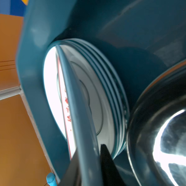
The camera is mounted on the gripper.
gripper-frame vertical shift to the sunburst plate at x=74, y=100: Up: 5 cm
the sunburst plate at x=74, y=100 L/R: Left
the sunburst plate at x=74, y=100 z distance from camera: 8 cm
